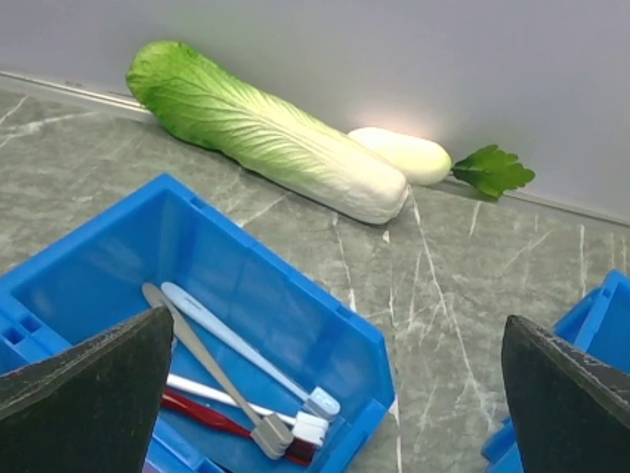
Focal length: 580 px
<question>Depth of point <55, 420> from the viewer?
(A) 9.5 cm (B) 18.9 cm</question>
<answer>(A) 9.5 cm</answer>
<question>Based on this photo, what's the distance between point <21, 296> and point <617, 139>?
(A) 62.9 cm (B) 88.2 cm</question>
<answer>(A) 62.9 cm</answer>
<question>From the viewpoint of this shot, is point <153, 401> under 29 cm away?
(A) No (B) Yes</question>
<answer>(B) Yes</answer>
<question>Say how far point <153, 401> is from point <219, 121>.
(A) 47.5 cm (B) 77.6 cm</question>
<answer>(A) 47.5 cm</answer>
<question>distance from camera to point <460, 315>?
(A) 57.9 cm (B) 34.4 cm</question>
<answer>(A) 57.9 cm</answer>
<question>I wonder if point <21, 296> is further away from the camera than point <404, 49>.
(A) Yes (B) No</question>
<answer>(B) No</answer>
